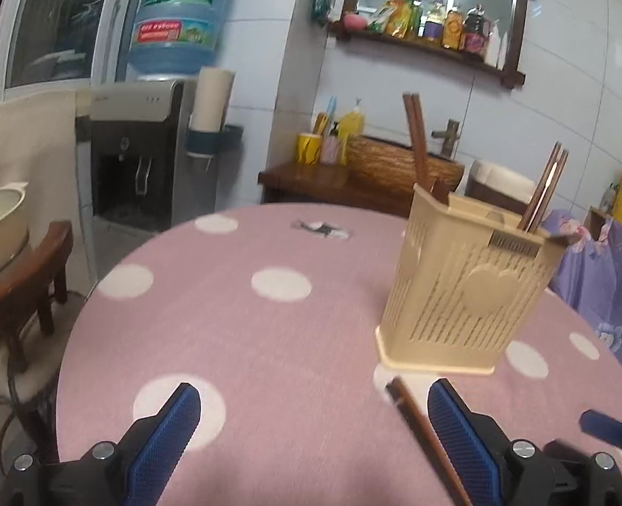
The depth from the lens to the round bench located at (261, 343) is 27.9 cm.
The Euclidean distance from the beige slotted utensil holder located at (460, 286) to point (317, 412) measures 14.9 cm.
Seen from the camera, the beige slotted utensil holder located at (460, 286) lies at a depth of 23.4 cm.
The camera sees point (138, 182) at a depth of 78.0 cm.
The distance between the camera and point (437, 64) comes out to 102.8 cm.
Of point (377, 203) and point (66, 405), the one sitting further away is point (377, 203).
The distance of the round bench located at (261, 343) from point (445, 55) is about 119.8 cm.
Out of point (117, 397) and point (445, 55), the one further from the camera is point (445, 55).
